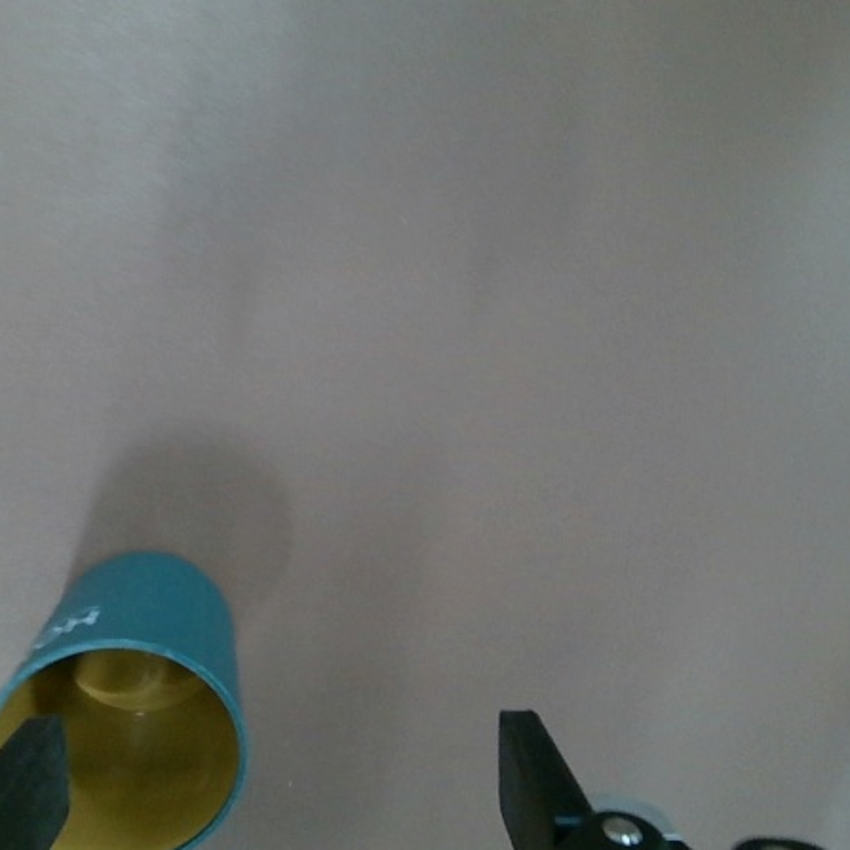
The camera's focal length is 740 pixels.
How big is the sideways gap from the hand to the cup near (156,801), and which way? Answer: I'd say 5.0 cm left.
Tool tip moves 3.8 cm along its heading. Still short of the cup afterwards? Answer: Yes.
